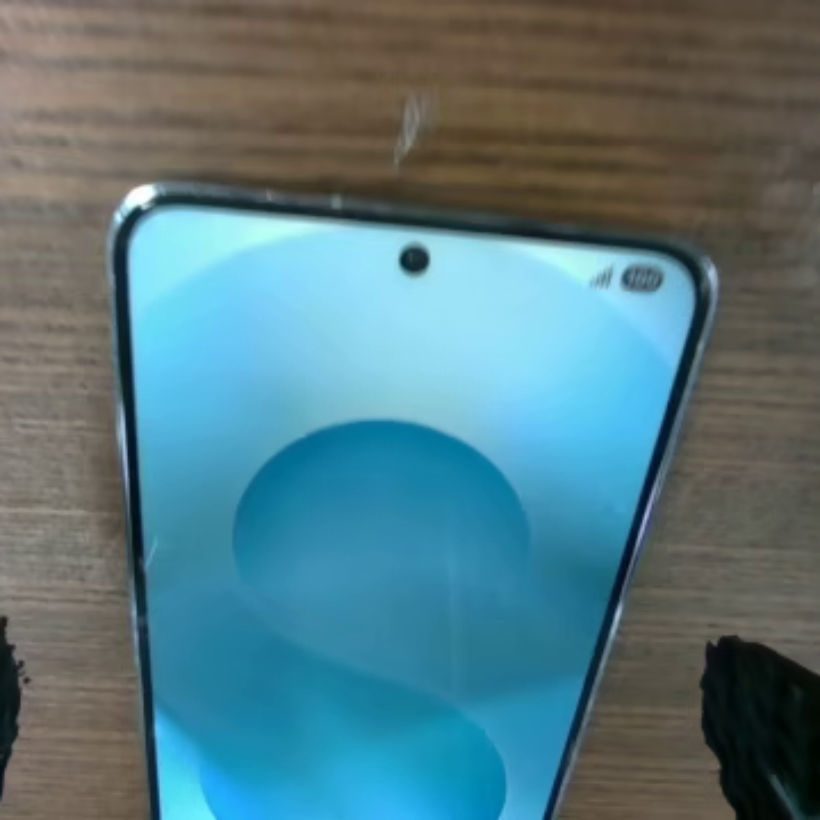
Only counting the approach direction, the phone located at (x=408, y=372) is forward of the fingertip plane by 1.8 centimeters.
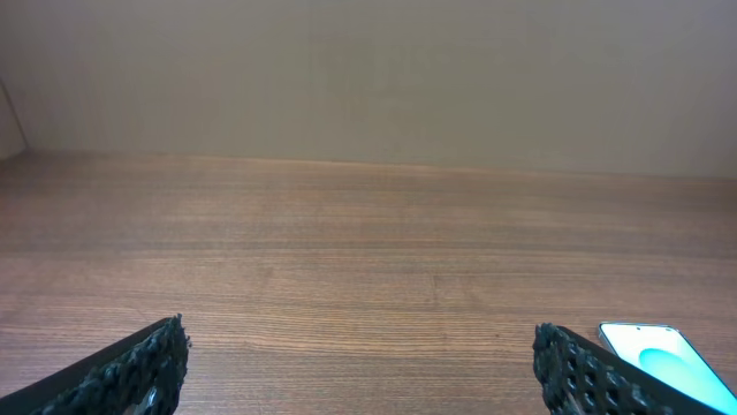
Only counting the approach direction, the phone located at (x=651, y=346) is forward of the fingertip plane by 15.5 centimeters.
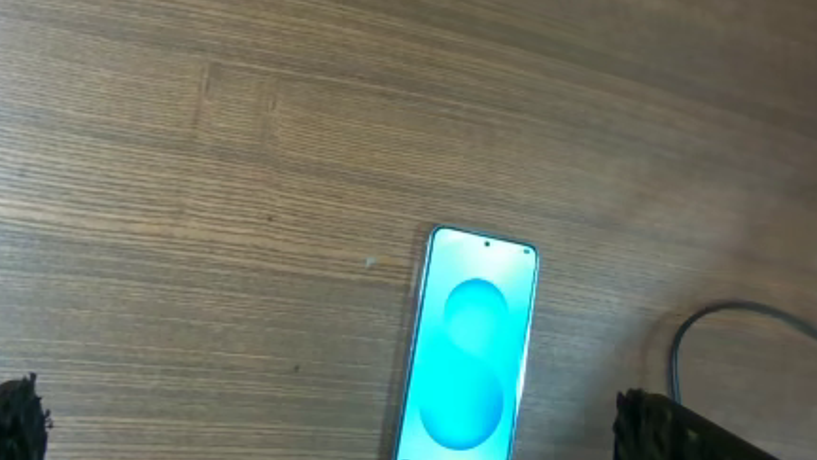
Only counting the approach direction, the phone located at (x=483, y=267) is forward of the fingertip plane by 22.8 centimeters.
